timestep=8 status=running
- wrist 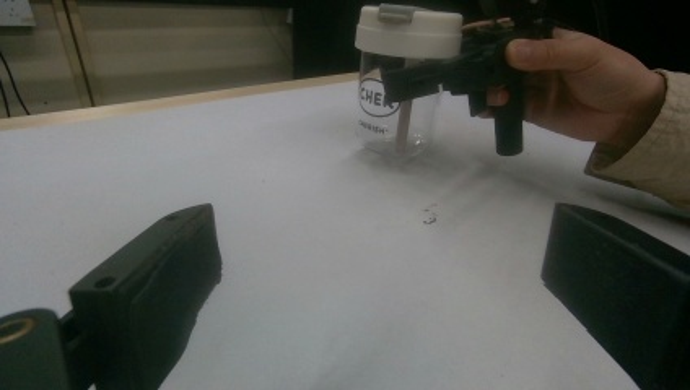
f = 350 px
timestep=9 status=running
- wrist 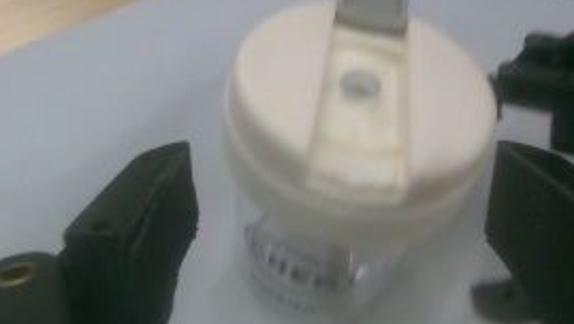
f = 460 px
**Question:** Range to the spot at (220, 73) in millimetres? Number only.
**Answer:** 298

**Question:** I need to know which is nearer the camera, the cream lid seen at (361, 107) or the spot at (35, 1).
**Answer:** cream lid seen at (361, 107)

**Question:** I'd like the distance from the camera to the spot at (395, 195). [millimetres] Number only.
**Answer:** 115

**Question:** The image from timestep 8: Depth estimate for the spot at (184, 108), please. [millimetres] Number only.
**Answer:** 390

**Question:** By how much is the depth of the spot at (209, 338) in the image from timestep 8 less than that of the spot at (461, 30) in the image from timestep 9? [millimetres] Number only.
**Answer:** 214

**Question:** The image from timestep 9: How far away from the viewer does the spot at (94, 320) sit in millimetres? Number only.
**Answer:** 70

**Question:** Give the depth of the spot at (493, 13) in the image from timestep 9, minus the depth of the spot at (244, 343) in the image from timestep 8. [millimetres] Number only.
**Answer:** 239

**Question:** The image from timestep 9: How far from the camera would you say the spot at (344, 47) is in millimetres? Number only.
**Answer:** 140

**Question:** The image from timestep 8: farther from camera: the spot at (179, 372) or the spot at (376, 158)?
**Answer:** spot at (376, 158)

